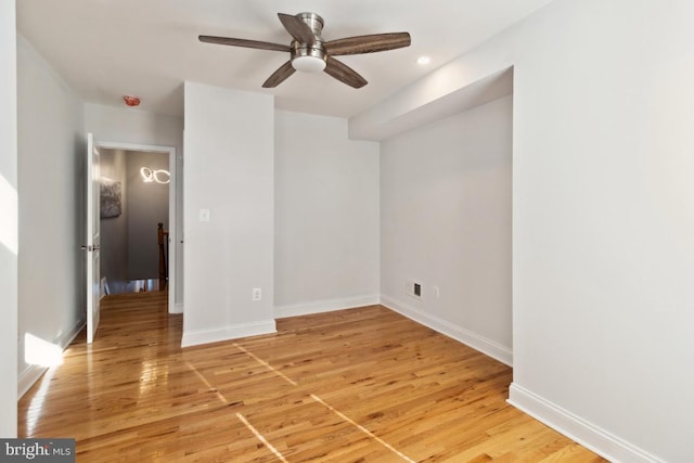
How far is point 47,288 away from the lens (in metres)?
2.79

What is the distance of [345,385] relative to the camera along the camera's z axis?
2424 mm

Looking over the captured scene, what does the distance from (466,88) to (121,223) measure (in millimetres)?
7024

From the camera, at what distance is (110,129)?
3807 mm

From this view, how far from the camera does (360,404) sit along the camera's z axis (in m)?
2.18

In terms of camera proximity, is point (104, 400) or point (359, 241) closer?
point (104, 400)

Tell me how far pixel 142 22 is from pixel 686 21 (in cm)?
295

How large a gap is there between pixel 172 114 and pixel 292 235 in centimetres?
211

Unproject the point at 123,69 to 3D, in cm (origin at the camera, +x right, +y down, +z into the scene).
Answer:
(-193, -139, 281)

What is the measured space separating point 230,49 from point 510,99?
229 cm

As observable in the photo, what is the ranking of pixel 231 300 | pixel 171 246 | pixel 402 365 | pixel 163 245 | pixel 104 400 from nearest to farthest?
pixel 104 400 < pixel 402 365 < pixel 231 300 < pixel 171 246 < pixel 163 245

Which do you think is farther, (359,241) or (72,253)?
(359,241)

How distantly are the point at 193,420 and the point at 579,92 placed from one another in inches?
117

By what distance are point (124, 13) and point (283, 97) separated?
161 cm

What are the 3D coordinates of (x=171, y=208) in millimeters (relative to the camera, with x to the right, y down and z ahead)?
(-2286, -297, 4246)

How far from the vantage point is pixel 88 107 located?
3.70m

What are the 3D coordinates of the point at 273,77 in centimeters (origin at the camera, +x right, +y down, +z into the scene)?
(-55, -116, 245)

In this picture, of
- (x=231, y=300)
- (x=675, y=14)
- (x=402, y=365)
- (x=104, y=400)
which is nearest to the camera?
(x=675, y=14)

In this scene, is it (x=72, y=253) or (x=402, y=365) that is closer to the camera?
(x=402, y=365)

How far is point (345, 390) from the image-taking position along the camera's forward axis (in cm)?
235

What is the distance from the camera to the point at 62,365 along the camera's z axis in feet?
8.86

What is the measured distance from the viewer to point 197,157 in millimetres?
3168

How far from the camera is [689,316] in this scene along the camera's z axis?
144 centimetres
